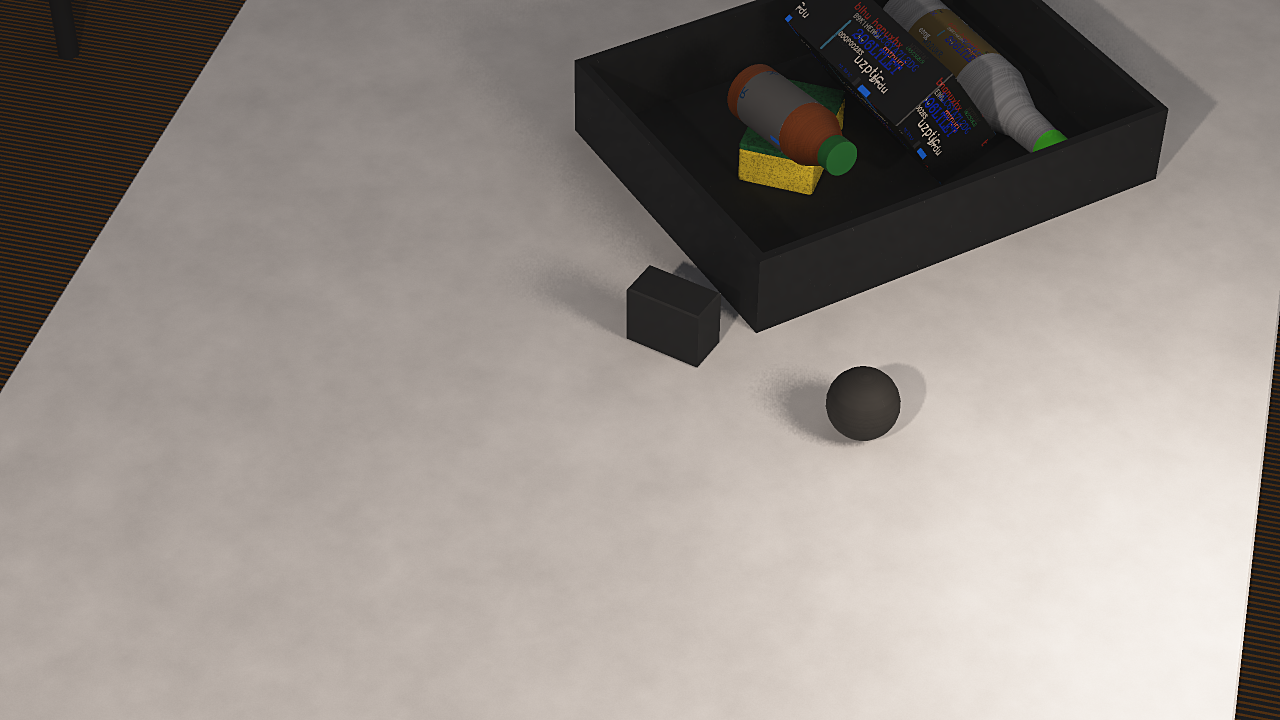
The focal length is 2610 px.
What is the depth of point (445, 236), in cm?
216.6
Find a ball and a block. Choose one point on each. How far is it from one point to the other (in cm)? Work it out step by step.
Ball: pixel (863, 403), depth: about 195.5 cm
Block: pixel (673, 316), depth: about 202.9 cm
Difference across the image: about 15.6 cm
Depth difference = 202.9 - 195.5 = 7.4 cm
Distance = sqrt(difference across the image^2 + depth difference^2) = sqrt(15.6^2 + 7.4^2) = 17.3 cm
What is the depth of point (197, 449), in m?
1.982
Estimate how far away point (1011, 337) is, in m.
2.081
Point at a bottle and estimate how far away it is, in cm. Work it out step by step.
Pixel: (977, 71)
Opposite edges: (961, 85), (997, 52)
Size in the image = sqrt((997 - 961)^2 + (85 - 52)^2) = 49 px
Actual size: about 4.4 cm
Distance = focal length * actual size / size in the image = 2610 * 4.4 / 49 = 234.4 cm
